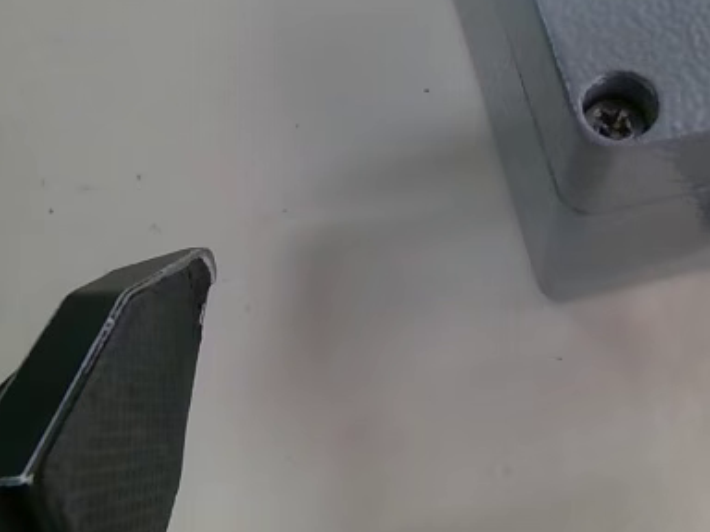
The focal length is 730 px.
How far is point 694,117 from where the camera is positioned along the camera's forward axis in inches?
2.74

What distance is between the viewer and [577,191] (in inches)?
3.20

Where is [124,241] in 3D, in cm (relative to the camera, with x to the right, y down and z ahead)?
(-4.3, -0.5, 14.1)

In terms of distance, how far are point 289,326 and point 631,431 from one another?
0.060 meters

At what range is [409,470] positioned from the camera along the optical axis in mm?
118

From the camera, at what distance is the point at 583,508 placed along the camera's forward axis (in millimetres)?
111

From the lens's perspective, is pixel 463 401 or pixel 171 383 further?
pixel 463 401

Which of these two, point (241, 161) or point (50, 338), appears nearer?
point (50, 338)

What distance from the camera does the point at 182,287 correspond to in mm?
92

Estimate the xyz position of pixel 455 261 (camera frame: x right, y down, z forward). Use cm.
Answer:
(1.8, -0.1, 12.9)

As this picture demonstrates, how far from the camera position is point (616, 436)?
11.3 cm

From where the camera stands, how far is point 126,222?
0.142 meters

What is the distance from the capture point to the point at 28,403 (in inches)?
2.61

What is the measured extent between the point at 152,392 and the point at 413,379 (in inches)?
2.10

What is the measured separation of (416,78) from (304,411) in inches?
2.63

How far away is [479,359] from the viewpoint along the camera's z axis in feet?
0.401

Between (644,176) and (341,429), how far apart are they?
0.067 metres

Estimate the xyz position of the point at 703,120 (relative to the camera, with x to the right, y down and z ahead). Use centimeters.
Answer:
(3.5, -1.5, 6.9)

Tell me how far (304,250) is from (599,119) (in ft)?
0.230

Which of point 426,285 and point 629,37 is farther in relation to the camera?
point 426,285

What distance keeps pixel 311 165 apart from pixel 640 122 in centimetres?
7.7
